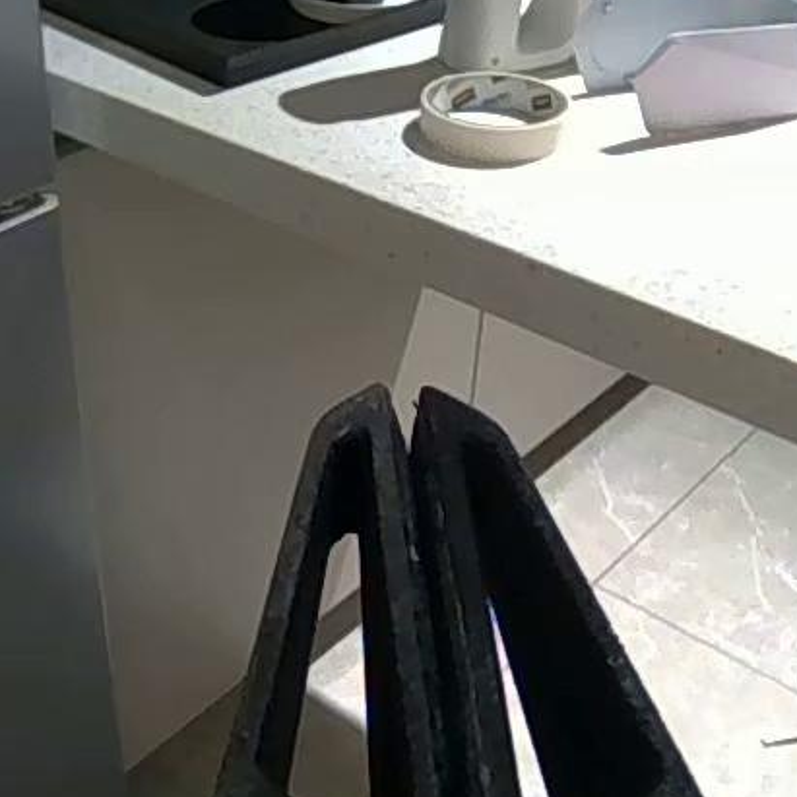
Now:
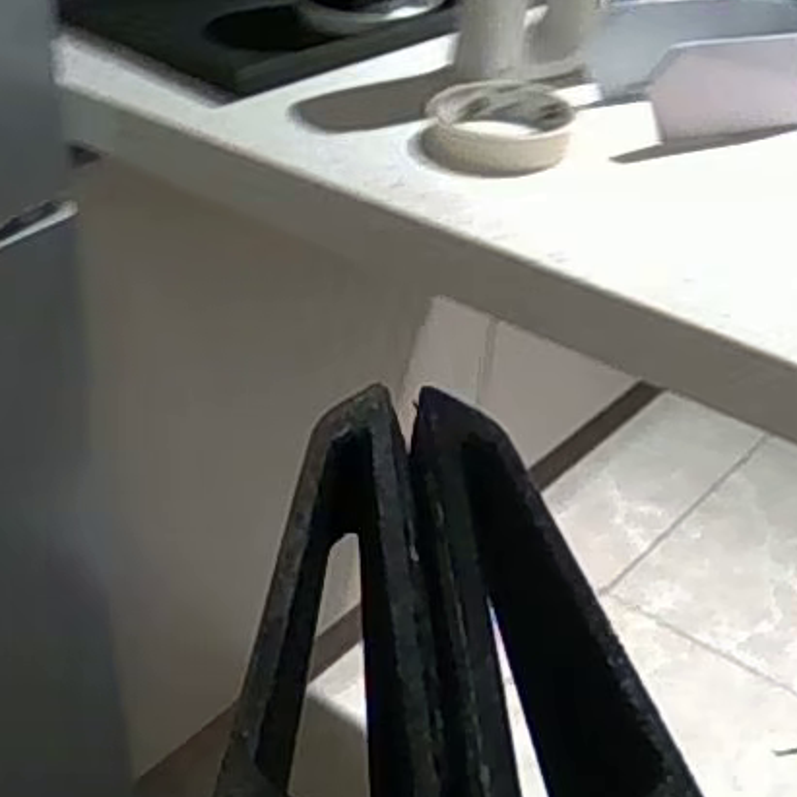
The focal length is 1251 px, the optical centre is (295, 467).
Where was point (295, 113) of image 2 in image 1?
[283, 103]
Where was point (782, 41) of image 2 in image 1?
[774, 32]
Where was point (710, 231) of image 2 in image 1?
[701, 224]
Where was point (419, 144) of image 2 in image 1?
[409, 135]
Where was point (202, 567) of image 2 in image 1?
[191, 560]
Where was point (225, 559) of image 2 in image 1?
[214, 552]
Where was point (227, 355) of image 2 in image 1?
[216, 347]
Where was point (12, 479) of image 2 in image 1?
out of view
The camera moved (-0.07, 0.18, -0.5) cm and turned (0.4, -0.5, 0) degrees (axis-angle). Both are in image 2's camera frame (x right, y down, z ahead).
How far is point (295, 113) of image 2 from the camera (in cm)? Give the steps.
In image 1: (283, 103)
Lens distortion: small
Without the rotation = (283, 103) rotated by (-0.4, 0.5, 0) degrees = (294, 112)
Shift in x = 294 − 295 = -1 px, too small to triangulate
Depth by eye ≈ 72.1 cm
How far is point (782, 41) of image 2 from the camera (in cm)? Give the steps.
In image 1: (774, 32)
Lens distortion: small
Without the rotation = (774, 32) rotated by (-0.4, 0.5, 0) degrees = (785, 40)
Shift in x = 785 − 782 = 3 px, too small to triangulate
Depth by eye ≈ 67.1 cm
